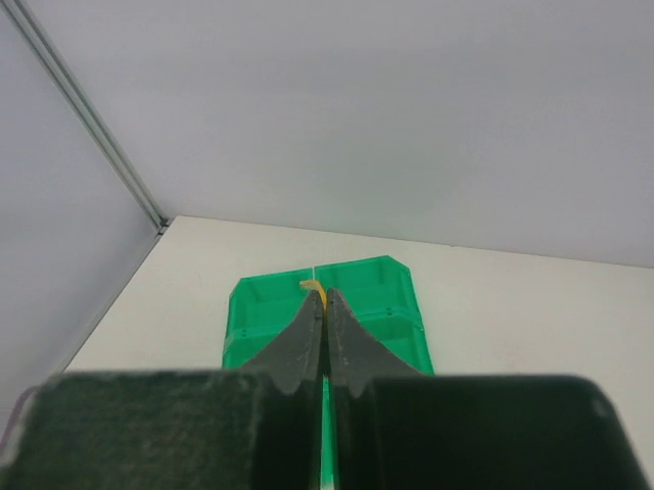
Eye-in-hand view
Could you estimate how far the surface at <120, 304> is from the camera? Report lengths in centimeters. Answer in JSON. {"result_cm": 87.9}
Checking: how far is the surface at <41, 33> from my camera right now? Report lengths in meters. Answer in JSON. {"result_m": 0.724}
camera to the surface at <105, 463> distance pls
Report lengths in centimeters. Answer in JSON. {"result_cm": 2.9}
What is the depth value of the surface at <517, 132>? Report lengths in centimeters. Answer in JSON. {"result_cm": 61.2}
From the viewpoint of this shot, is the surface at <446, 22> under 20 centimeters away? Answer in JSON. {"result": false}
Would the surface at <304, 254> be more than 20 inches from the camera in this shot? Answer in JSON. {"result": true}
